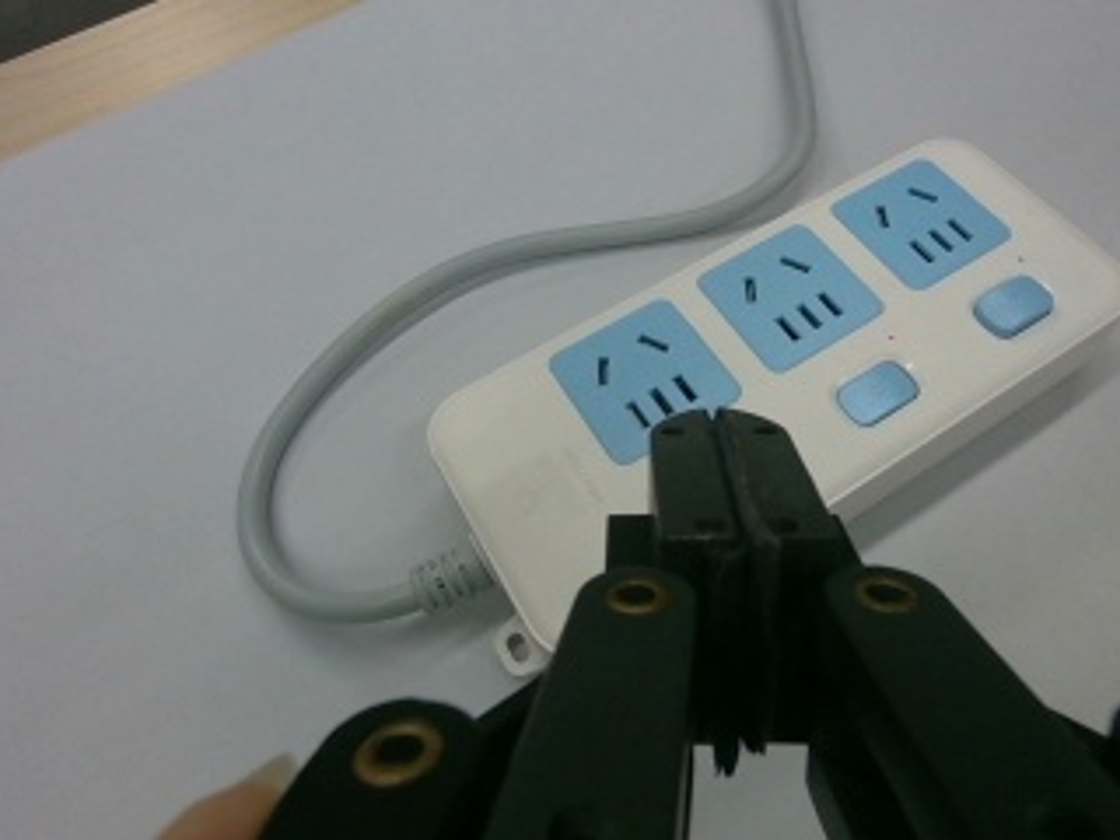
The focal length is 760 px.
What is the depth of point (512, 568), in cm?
15.7
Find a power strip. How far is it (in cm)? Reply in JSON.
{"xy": [894, 313], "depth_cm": 18.3}
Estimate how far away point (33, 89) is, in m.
0.310
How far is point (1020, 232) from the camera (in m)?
0.194
